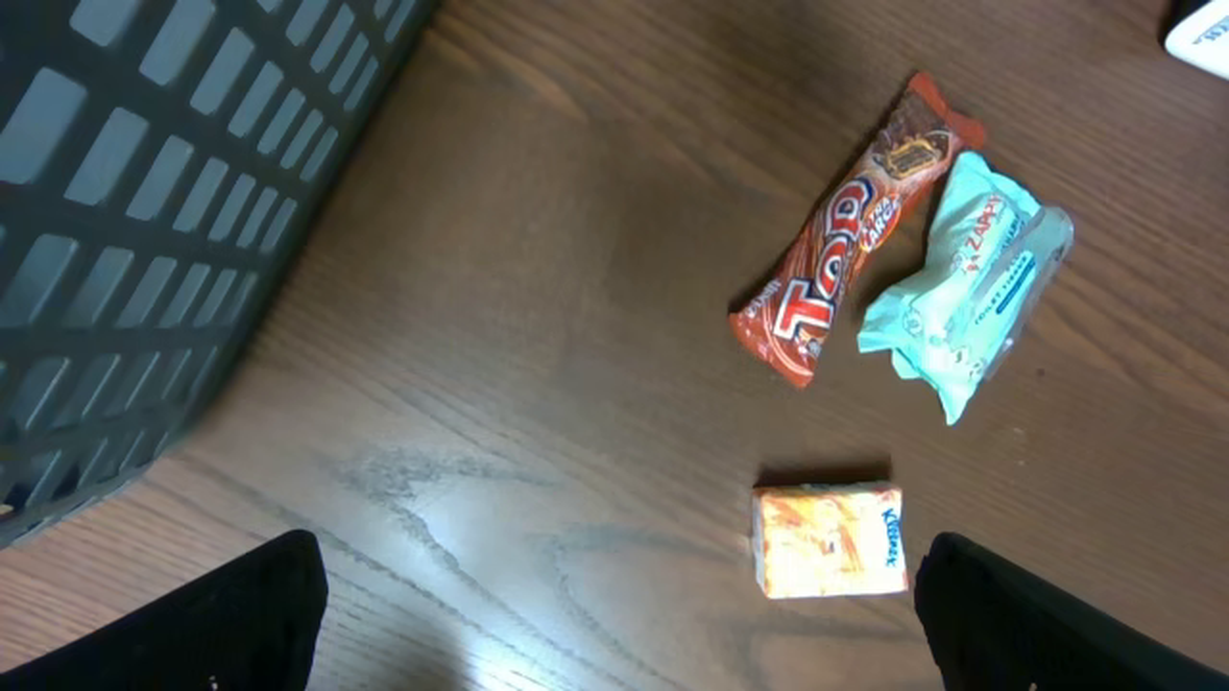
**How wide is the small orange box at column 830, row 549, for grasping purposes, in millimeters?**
Around 71 millimeters, I'd say.

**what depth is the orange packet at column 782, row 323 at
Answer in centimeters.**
Roughly 31.4 centimeters from the viewpoint.

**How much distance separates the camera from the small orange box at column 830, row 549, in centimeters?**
Looks like 30.7 centimeters.

